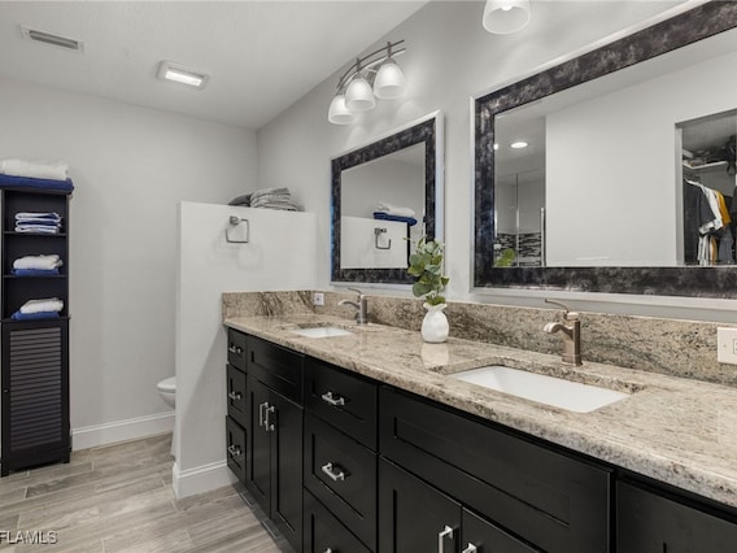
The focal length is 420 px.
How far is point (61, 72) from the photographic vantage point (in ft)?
8.85

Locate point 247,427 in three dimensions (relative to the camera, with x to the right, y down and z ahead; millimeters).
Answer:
(-637, 798, 2235)

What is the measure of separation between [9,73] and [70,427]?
7.68 ft

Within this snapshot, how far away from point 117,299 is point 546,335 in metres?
3.00

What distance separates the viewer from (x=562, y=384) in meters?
1.21

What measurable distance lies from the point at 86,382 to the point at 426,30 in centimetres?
316

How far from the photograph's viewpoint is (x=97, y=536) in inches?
79.0

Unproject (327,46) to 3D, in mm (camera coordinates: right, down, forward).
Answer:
(-225, -1288, 2351)

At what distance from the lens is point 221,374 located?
100 inches

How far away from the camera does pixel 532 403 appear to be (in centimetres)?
89

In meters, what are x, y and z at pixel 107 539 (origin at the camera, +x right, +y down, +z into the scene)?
(-1.21, 1.22, 1.99)

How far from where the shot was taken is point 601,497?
0.69 m

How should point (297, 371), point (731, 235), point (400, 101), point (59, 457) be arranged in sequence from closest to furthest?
point (731, 235), point (297, 371), point (400, 101), point (59, 457)

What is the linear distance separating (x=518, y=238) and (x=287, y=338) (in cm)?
101

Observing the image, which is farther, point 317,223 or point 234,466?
point 317,223

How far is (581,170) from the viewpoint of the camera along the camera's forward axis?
1380 millimetres

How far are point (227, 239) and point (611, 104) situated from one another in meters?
2.07

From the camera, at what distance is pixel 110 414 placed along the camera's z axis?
123 inches

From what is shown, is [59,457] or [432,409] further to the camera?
[59,457]

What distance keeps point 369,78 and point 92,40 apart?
1505mm

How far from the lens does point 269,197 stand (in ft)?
9.21

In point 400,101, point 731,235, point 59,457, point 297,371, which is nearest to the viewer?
point 731,235

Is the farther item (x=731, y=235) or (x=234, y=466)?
(x=234, y=466)
